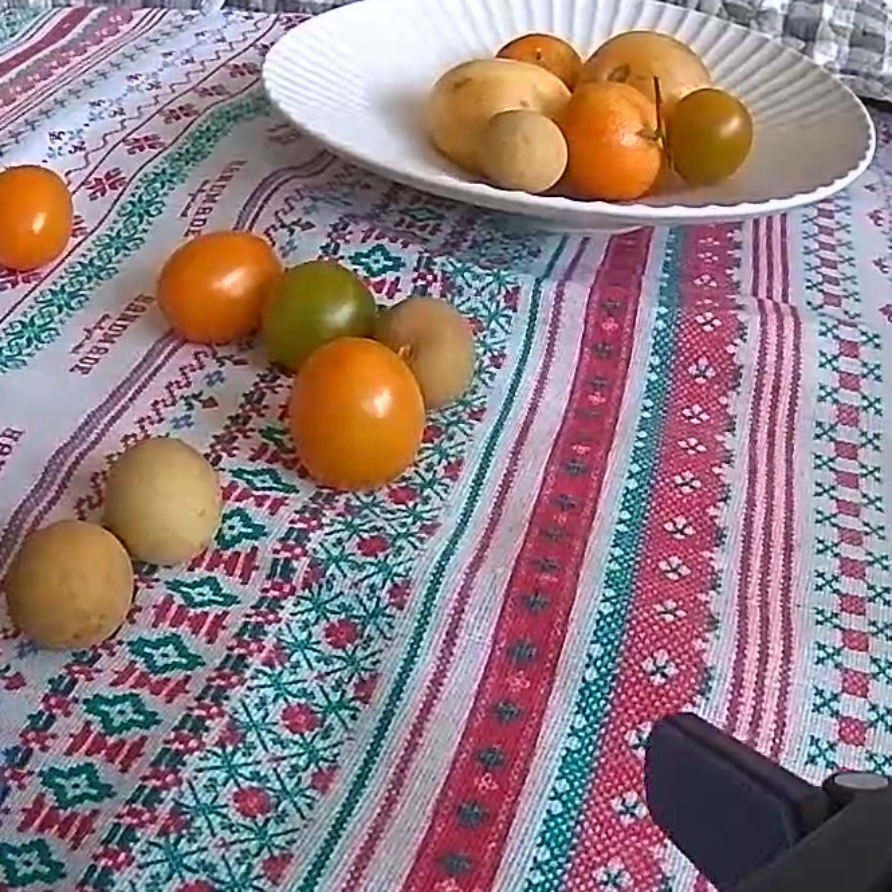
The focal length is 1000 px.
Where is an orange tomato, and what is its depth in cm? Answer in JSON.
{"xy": [356, 412], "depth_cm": 21.6}
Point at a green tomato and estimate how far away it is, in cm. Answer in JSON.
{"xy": [318, 303], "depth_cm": 25.4}
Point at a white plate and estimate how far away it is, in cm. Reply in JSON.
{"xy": [356, 73], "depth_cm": 34.9}
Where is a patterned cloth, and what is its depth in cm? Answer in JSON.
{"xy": [810, 479], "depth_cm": 22.6}
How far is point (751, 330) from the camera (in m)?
0.250
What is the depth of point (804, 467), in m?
0.230
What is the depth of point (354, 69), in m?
0.350
